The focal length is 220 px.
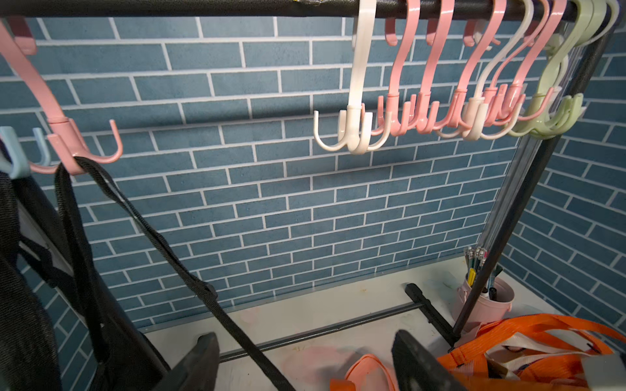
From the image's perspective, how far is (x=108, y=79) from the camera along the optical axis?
1.189ft

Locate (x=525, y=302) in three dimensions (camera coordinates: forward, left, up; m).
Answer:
(0.616, -0.621, -0.245)

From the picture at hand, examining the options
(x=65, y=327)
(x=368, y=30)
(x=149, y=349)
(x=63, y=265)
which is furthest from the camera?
(x=65, y=327)

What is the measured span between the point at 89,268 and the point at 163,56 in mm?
336

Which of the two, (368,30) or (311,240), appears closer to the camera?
(368,30)

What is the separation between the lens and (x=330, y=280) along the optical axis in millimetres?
697

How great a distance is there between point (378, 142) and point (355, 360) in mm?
458

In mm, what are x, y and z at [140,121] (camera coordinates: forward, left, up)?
(400, 303, 151)

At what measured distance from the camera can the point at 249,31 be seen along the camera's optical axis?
0.377 m

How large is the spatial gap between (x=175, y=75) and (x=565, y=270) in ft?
3.357

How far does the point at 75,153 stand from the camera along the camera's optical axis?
0.570 feet

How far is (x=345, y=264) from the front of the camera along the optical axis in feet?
2.244

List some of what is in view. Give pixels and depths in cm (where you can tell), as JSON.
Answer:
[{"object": "light blue hook", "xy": [13, 159]}, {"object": "pink hook", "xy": [67, 141], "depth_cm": 17.1}]

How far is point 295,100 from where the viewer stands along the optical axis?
0.444 m

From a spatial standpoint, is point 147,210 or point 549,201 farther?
point 549,201

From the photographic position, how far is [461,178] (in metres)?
0.647

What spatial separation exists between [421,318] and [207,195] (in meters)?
0.606

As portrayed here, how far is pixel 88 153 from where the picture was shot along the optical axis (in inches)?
7.20
